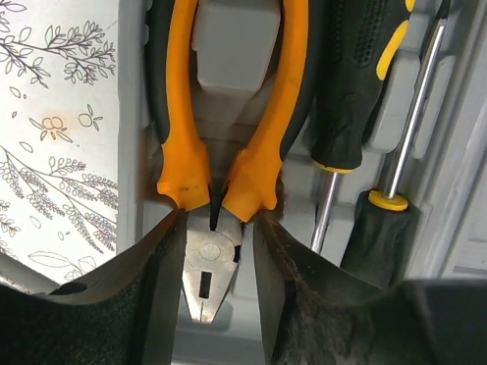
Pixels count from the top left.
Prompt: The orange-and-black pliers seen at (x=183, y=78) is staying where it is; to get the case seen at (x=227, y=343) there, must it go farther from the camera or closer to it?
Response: closer

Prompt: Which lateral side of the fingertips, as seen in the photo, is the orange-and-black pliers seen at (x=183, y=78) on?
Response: left

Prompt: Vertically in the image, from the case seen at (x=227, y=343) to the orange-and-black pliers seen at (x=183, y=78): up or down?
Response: up

